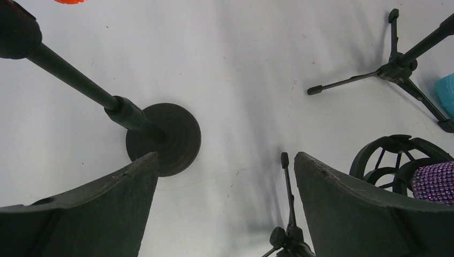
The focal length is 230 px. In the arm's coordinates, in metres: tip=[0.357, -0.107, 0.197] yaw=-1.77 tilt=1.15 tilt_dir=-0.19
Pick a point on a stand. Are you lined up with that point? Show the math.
Stand: pixel (394, 72)
Spot straight below the gripper: (232, 178)
Error right in the image ~ 0.235 m
Error up in the image ~ 0.144 m
Image right, in the arm's axes = (cos(yaw), sin(yaw)) = (cos(-1.77), sin(-1.77)) = (-0.198, -0.980)
Image up, in the arm's axes = (-sin(yaw), cos(yaw)) = (0.980, -0.198)
Move = error right * image right + error up * image up = 0.235 * (-0.198, -0.980) + 0.144 * (0.980, -0.198) = (0.095, -0.259) m
Goal = tip + move = (0.357, -0.107) + (0.095, -0.259) = (0.452, -0.366) m
Distance to move = sqrt(0.095**2 + (-0.259)**2) = 0.276 m
Lined up (within 0.02 m)? 0.276 >= 0.02, so no
